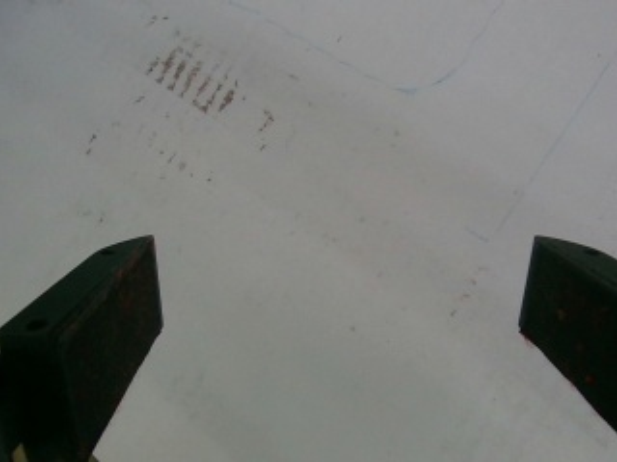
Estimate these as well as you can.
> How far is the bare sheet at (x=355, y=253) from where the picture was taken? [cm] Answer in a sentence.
The camera is separated from the bare sheet at (x=355, y=253) by 27.0 centimetres.
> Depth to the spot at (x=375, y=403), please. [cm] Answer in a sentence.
From the lens, the spot at (x=375, y=403) is about 25.4 centimetres away.
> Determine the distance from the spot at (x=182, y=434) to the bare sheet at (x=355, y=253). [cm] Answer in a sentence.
As the crow flies, the spot at (x=182, y=434) to the bare sheet at (x=355, y=253) is 16.4 centimetres.
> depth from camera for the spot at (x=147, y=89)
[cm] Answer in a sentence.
The photo places the spot at (x=147, y=89) at a depth of 31.7 centimetres.
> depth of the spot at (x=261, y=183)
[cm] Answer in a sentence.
The spot at (x=261, y=183) is at a depth of 28.9 centimetres.
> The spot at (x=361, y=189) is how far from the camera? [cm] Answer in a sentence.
The estimated depth of the spot at (x=361, y=189) from the camera is 27.6 centimetres.
